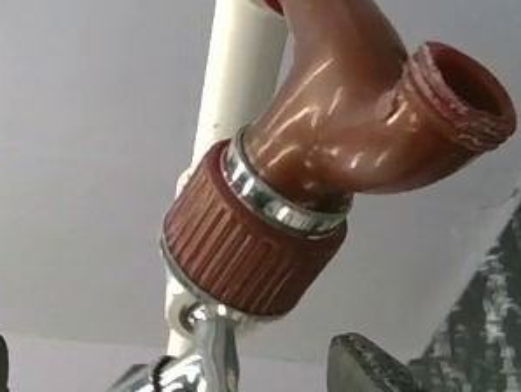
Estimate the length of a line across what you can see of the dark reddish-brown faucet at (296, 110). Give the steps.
Physical size: about 6.7 cm
Edges: (163, 233), (391, 23)
Apparent size = sqrt((391 - 163)^2 + (233 - 23)^2) = 310 px
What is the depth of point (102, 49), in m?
0.748
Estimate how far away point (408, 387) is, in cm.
11.2
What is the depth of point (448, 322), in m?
1.006
